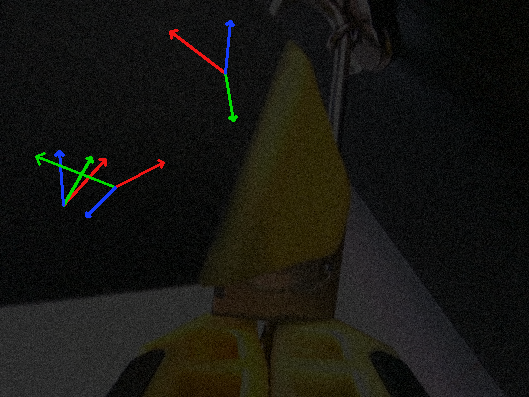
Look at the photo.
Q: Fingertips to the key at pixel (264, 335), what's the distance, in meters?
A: 0.023 meters.
